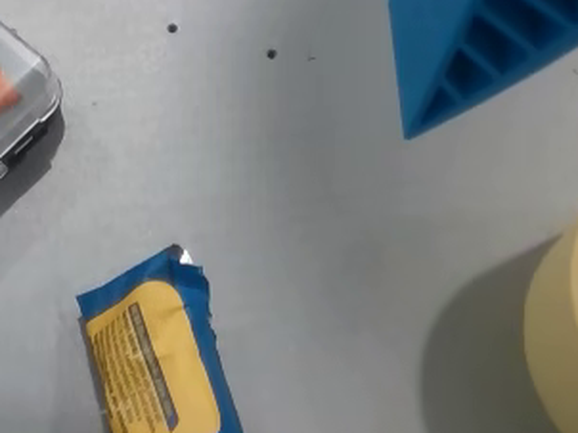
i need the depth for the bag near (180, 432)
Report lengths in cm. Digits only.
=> 32.5
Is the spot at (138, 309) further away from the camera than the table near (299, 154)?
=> no
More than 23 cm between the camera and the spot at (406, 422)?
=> yes
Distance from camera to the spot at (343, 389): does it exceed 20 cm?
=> yes
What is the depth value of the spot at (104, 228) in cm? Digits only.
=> 37.3
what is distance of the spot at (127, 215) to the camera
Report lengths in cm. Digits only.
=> 37.6
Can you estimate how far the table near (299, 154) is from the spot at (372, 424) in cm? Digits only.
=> 9.0
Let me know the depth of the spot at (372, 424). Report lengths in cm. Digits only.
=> 36.0
